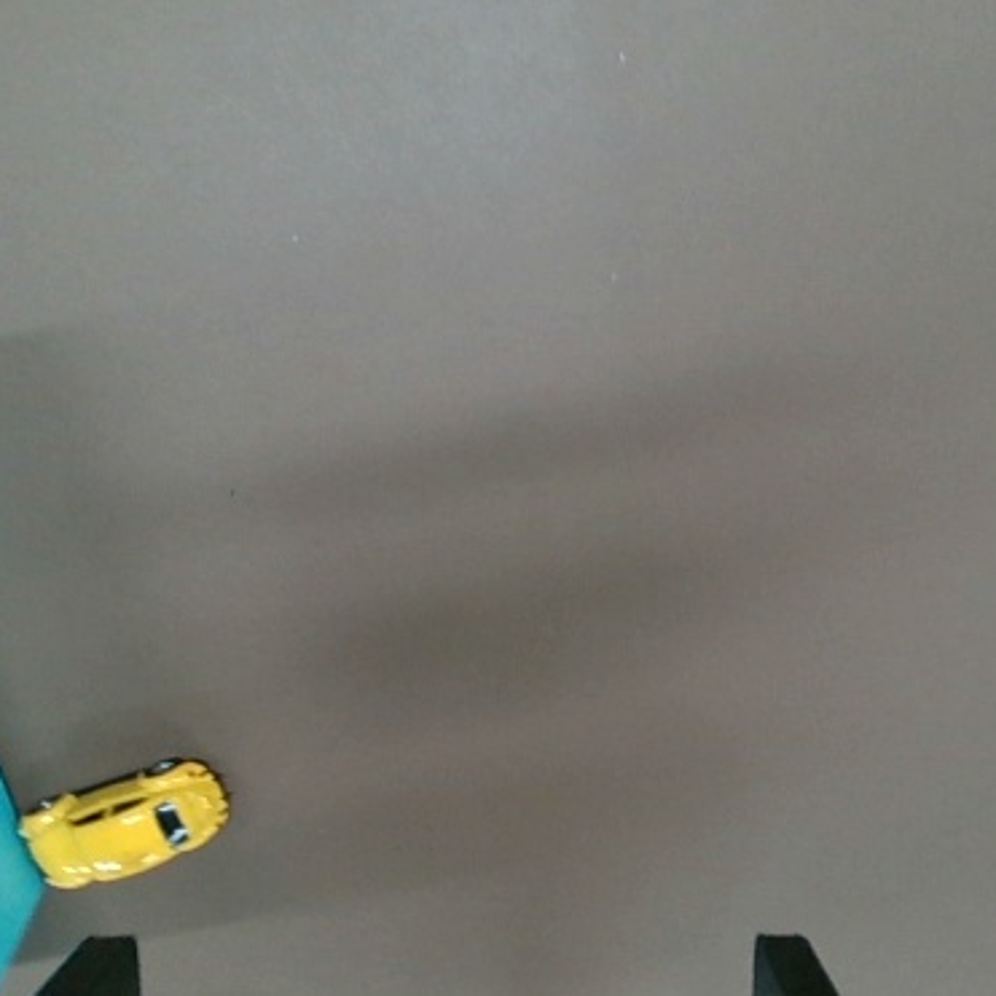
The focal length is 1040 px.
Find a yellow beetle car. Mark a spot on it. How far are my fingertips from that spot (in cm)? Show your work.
Where the fingertips would meet: at (450, 955), depth: about 16.4 cm
Yellow beetle car: at (116, 830), depth: about 54.2 cm
Ahead = object depth - fingertip depth = 54.2 - 16.4 = 37.8 cm
Right of the fingertips: about -19.8 cm
Down from the fingertips: about 7.8 cm
Total distance = sqrt(ahead^2 + right^2 + down^2) = sqrt(37.8^2 + (-19.8)^2 + 7.8^2) = 43.4 cm
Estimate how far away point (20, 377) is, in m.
0.490
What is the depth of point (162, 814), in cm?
54.3
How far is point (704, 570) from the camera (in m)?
0.534
